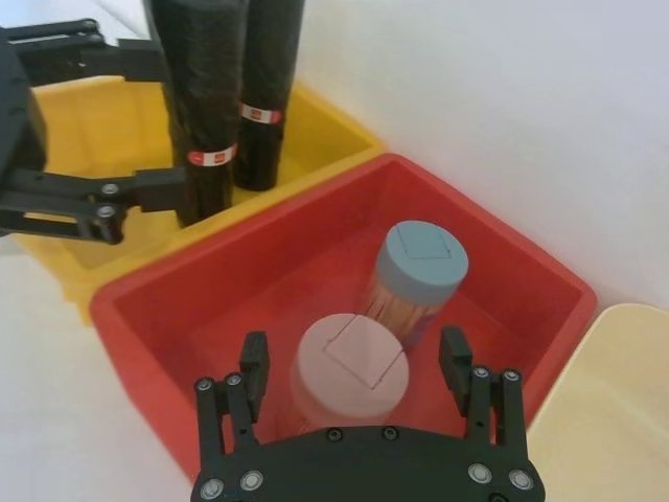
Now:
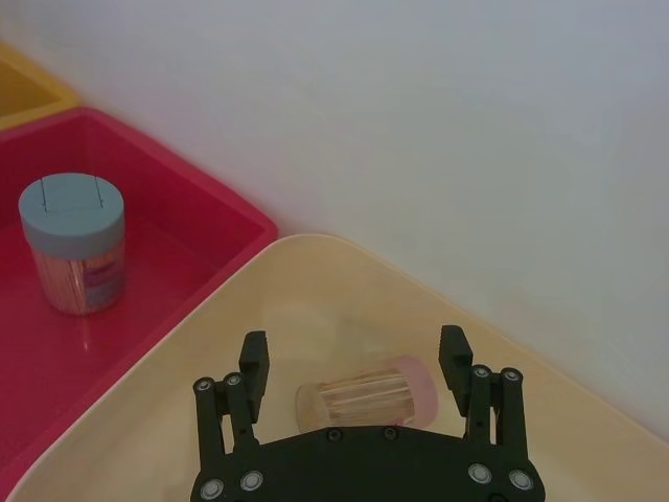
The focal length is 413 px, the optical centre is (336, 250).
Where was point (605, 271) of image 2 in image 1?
out of view
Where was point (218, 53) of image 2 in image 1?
[554, 108]
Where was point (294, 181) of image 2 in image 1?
[613, 241]
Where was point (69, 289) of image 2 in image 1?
[397, 329]
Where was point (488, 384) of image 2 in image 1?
on the gripper
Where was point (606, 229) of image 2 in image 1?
out of view
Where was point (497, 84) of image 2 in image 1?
out of view
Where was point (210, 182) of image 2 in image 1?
[518, 234]
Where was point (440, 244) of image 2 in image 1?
out of view
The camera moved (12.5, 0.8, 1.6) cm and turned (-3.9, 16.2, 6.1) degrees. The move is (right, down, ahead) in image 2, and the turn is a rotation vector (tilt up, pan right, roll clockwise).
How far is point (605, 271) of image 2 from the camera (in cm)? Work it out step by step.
Match in image 1: out of view, so can't triangulate
Estimated depth ≈ 21.1 cm
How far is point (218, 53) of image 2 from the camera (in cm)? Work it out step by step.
Match in image 1: (554, 108)
Lens distortion: small
Corrected for the turn = (554, 108) rotated by (3.9, -16.2, -6.1) degrees = (409, 76)
Disparity in x = 409 - 218 = 191 px
Pixels from centre = 409 - 336 = 73 px
Depth = (focal length · move right - pixels from centre · move ahead) / disparity = (413 · 12.5 - 73 · 1.6) / 191 = (5162.5 - 116.8) / 191 = 5045.7 / 191 = 26.4 cm
